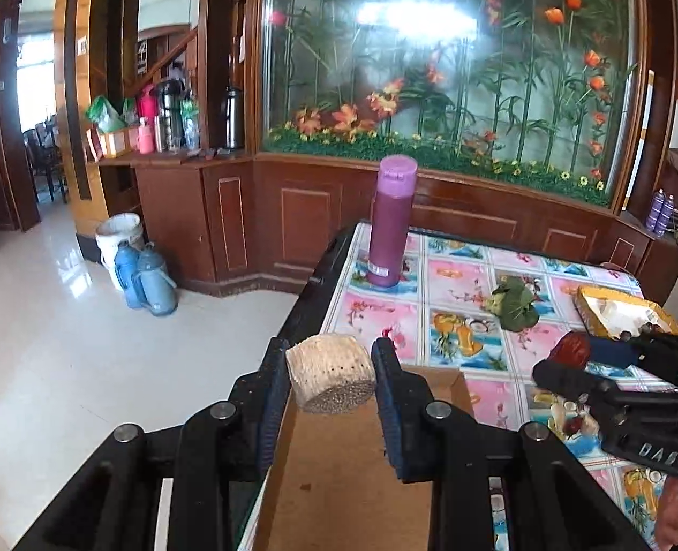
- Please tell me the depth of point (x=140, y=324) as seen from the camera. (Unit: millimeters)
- around 1437 millimeters
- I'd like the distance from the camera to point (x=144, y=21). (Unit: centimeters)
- around 320.2 centimeters
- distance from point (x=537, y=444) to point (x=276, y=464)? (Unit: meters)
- around 0.300 meters
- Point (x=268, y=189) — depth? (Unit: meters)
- around 1.451 meters
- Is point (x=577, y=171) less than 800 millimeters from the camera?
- no
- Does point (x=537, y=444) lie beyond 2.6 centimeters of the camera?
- yes
